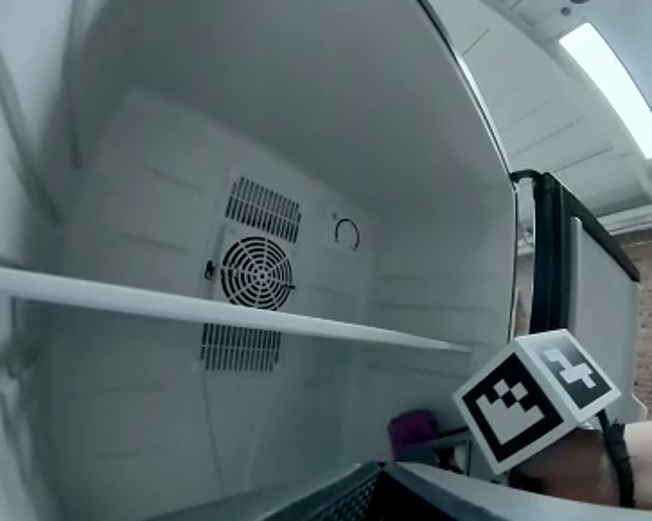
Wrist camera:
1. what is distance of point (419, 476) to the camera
From the lens, point (419, 476) is about 2.8 inches away.
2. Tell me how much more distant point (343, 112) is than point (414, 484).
Point (343, 112) is farther from the camera than point (414, 484) by 6.9 inches.
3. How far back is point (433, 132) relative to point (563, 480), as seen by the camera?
Subtracting the depth of point (563, 480) from that of point (433, 132) gives 6.0 inches.
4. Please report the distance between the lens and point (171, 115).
Point (171, 115) is at a depth of 9.6 inches.
